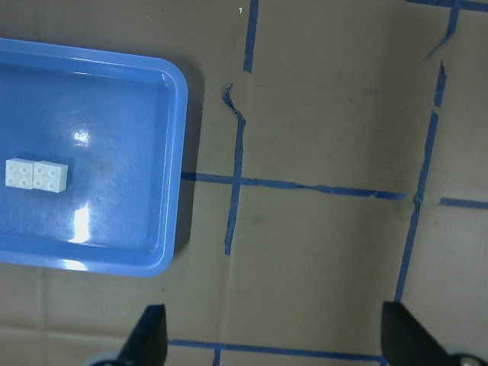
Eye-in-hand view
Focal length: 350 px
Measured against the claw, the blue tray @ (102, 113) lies left.
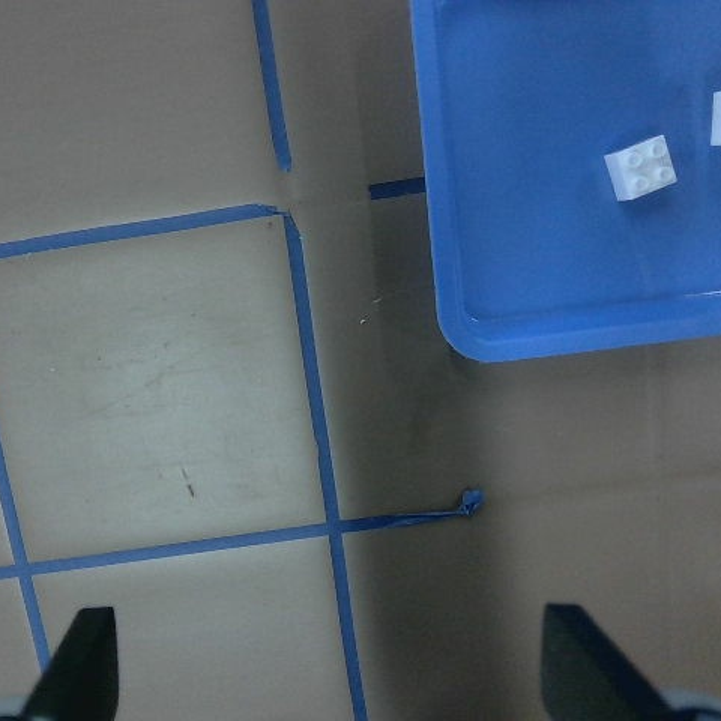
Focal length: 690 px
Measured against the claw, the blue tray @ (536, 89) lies right.
